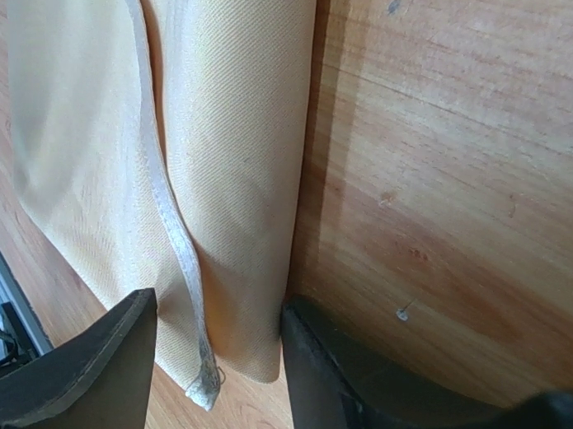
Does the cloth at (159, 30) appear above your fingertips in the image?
yes
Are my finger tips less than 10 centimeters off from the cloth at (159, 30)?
yes
